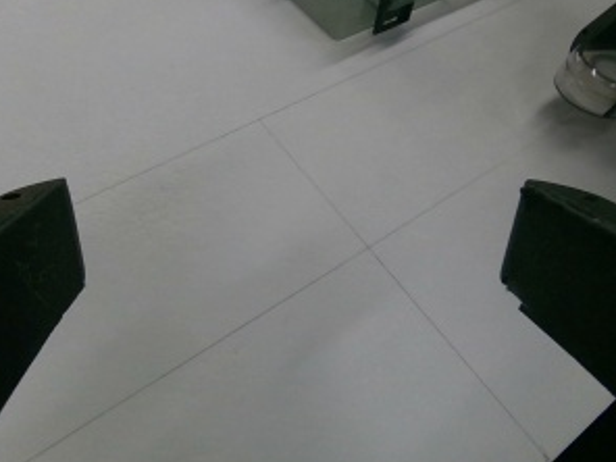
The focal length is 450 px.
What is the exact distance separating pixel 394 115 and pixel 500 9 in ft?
0.444

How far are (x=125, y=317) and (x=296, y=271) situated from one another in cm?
7.5

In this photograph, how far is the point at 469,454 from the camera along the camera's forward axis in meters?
0.174

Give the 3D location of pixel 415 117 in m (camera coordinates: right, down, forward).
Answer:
(0.059, -0.063, 0.259)

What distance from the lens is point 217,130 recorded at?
234 mm

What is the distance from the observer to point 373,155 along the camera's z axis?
24.1 cm

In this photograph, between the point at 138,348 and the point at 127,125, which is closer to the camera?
the point at 138,348

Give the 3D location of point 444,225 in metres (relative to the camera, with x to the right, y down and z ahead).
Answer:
(0.065, -0.002, 0.226)

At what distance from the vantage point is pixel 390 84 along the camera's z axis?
27.0cm

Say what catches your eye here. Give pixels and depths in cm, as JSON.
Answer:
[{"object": "case", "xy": [612, 78], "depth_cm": 23.7}, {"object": "box", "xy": [361, 5], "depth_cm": 27.4}]

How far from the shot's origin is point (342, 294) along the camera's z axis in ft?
0.652

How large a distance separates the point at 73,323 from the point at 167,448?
6.2 cm

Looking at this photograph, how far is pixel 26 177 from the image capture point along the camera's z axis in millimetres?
202

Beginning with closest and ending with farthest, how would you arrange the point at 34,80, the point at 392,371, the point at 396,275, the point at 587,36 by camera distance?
1. the point at 392,371
2. the point at 396,275
3. the point at 34,80
4. the point at 587,36

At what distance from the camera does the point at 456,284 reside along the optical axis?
0.690ft

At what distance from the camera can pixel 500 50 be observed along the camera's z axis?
0.299 m

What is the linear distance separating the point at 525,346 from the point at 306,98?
0.536ft

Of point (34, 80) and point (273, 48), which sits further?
point (273, 48)
